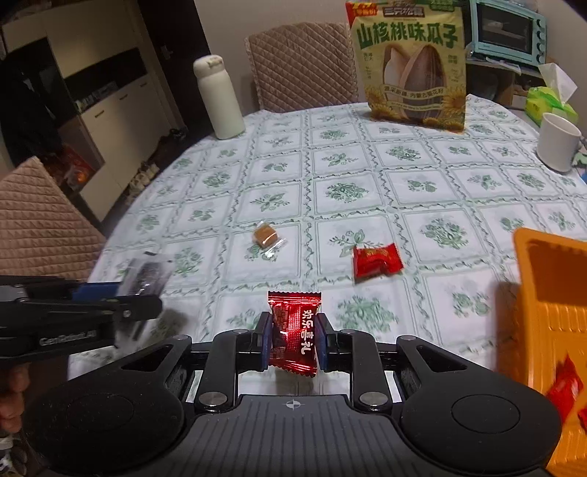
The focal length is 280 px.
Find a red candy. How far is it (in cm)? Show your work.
Pixel: (294, 310)
Edges: (292, 371), (294, 292)
Apparent span = sqrt((294 - 292)^2 + (371 - 292)^2) = 79 px
Physical span ≈ 4.2 cm
Distance = focal length * physical span / apparent span = 280 * 4.2 / 79 = 14.9 cm
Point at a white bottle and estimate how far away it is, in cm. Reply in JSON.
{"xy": [215, 83], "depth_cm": 44.8}
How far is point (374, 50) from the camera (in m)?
0.354
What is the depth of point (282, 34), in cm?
84.9
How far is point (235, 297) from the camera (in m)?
0.269
